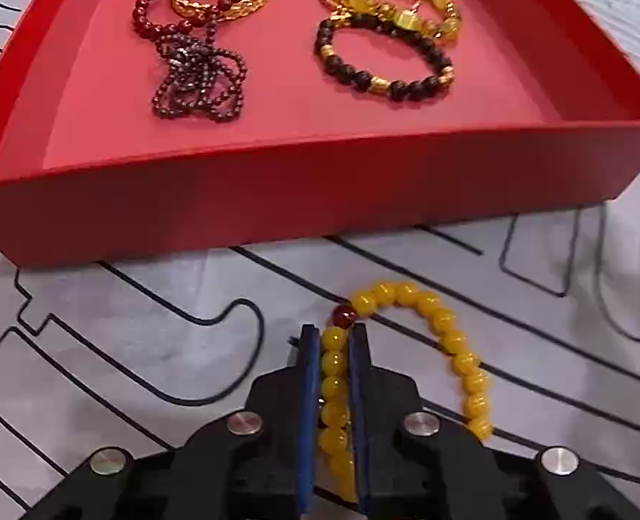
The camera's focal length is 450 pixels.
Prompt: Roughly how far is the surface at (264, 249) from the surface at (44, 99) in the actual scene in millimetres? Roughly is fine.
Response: around 116 millimetres

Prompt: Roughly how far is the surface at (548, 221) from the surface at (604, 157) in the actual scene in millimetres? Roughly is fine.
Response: around 36 millimetres

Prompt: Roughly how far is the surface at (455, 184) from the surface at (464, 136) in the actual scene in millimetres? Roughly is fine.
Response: around 23 millimetres

